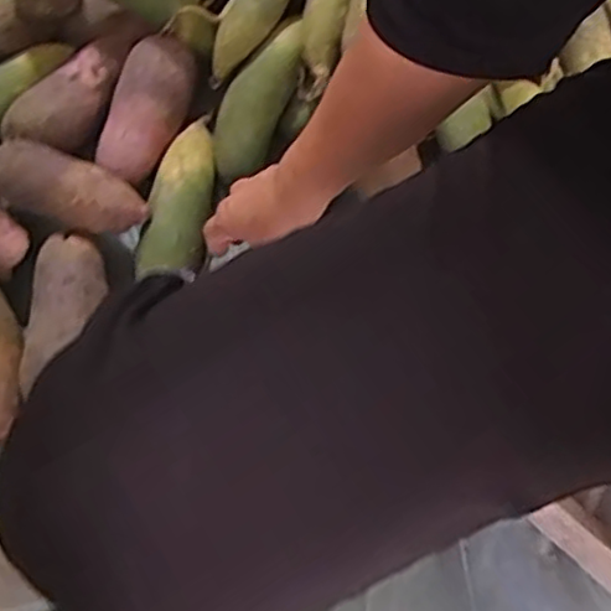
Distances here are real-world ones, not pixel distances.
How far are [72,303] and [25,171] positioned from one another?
0.477 feet

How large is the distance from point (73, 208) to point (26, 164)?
0.246 ft

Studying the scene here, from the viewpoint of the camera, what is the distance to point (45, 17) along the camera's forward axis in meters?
0.765

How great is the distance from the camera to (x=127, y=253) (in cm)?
73.5

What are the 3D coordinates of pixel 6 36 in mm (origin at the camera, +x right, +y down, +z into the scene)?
(-319, -288, 769)

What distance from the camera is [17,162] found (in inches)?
27.15

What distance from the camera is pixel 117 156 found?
726mm

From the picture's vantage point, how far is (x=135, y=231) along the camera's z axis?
713 millimetres

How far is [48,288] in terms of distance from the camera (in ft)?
2.096

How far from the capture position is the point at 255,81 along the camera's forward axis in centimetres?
72.6

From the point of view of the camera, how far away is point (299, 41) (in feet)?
2.396

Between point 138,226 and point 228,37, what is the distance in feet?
0.707

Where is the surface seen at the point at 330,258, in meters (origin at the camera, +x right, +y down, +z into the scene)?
(0.009, -0.019, 0.285)

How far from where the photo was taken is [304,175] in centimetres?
50.5

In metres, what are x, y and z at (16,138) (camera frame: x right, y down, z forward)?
(-0.282, -0.165, 0.718)
